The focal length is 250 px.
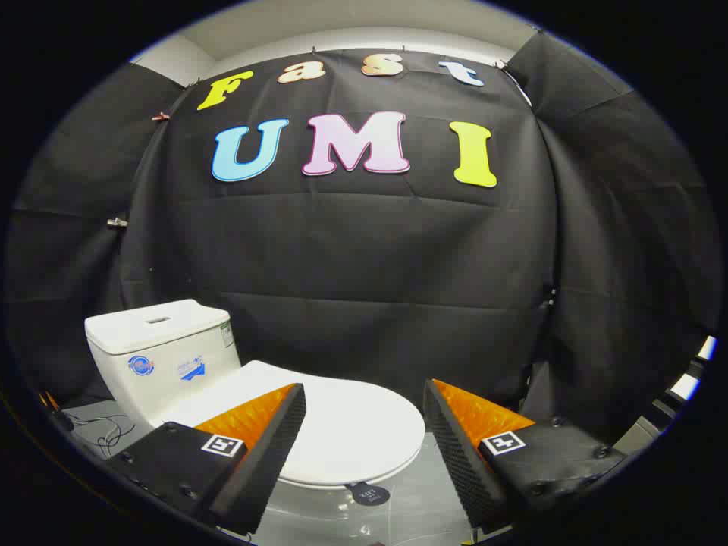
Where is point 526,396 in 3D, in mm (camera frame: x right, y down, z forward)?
(634, 542, 696)

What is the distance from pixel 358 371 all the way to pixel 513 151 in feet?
3.51

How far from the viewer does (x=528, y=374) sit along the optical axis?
720mm

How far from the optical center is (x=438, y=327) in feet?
2.39

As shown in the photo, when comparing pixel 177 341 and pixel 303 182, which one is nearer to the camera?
pixel 177 341

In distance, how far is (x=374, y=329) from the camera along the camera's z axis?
73.7cm

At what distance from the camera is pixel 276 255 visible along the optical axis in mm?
743

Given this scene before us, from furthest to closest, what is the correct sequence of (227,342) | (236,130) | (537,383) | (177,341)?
(236,130)
(537,383)
(227,342)
(177,341)

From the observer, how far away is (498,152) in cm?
70.6

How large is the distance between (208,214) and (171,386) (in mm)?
709

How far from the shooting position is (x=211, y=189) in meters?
0.75

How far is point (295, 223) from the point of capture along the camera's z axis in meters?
0.74

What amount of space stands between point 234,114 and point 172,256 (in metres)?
0.74

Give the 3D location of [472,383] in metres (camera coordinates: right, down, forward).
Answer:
(0.381, 0.438, 0.728)

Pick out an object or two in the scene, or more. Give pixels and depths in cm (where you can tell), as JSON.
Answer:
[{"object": "pale floor", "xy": [407, 509]}, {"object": "small toilet", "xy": [178, 371], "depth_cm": 29.5}, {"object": "toilet lid", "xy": [361, 425]}, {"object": "black cloth wall", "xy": [369, 258], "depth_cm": 73.3}, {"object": "small dark round tag", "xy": [369, 495]}]

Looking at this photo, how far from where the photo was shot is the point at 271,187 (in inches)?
29.22

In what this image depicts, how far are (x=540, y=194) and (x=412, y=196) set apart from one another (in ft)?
1.64

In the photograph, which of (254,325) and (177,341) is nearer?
(177,341)
